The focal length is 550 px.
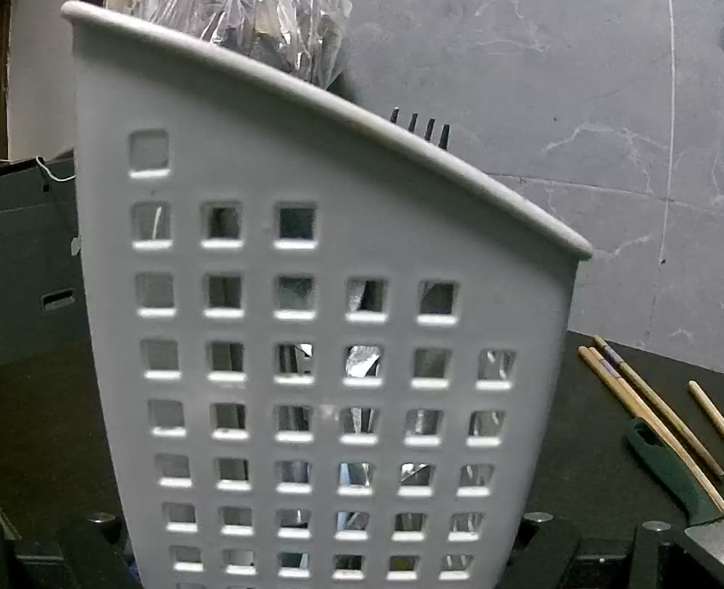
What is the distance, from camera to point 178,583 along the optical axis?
3.71 inches

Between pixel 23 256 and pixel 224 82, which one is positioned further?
pixel 23 256

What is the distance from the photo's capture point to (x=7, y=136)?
1393mm

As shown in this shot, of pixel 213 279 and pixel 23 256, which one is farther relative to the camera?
pixel 23 256

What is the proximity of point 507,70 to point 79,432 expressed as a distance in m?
0.492

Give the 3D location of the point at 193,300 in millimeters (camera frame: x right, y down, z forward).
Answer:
(-25, 1, 80)

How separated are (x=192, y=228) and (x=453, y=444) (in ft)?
0.176

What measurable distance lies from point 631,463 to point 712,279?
25.0cm

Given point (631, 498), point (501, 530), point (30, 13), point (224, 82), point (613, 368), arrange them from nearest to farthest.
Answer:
1. point (224, 82)
2. point (501, 530)
3. point (631, 498)
4. point (613, 368)
5. point (30, 13)

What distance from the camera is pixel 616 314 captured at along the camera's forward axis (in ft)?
1.617

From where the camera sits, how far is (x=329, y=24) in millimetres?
506

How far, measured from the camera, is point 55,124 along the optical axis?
1.186 metres

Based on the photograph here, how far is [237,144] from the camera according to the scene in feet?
0.239

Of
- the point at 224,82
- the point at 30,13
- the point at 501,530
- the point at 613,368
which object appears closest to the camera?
the point at 224,82

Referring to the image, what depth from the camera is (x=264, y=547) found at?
92 millimetres

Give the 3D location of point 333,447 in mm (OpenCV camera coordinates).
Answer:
(-5, 25, 88)

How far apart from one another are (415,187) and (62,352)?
411 millimetres

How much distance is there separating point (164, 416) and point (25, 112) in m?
1.603

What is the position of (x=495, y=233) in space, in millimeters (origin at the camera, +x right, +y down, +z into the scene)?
(19, -9, 78)

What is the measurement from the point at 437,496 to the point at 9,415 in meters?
0.315

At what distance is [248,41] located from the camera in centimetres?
45.9

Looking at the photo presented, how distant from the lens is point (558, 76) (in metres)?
0.483
